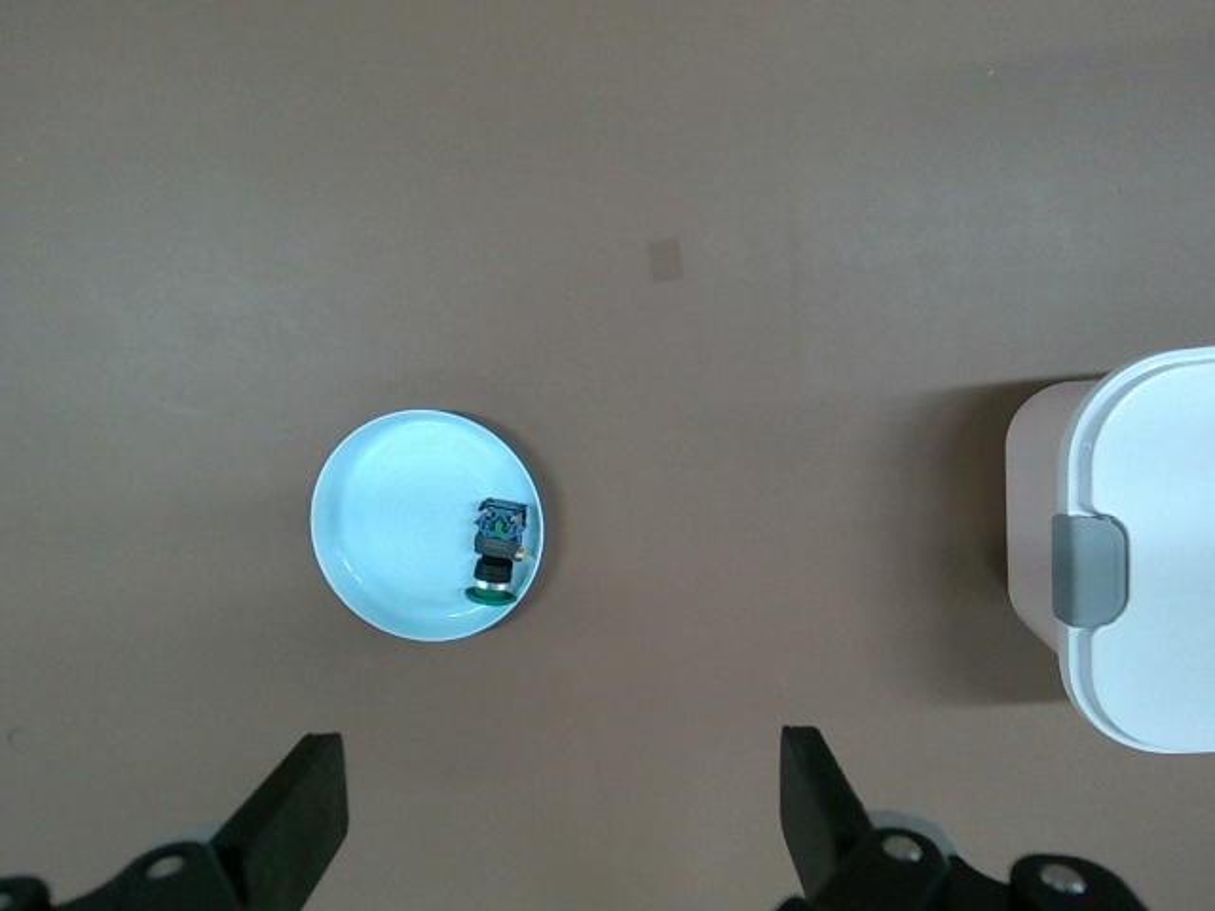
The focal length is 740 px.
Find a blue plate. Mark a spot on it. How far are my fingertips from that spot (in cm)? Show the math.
Where the fingertips would meet: pixel (567, 741), depth ≈ 16.4 cm
Blue plate: pixel (399, 494), depth ≈ 58.8 cm
Forward = object depth − fingertip depth = 58.8 − 16.4 = 42.4 cm
Right of the fingertips ≈ -16.1 cm
Down from the fingertips ≈ -3.8 cm
Total distance = √(forward² + right² + down²) = √(42.4² + (-16.1)² + (-3.8)²) = 45.5 cm
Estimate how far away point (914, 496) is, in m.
0.568
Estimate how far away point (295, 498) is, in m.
0.595
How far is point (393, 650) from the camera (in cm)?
61.1
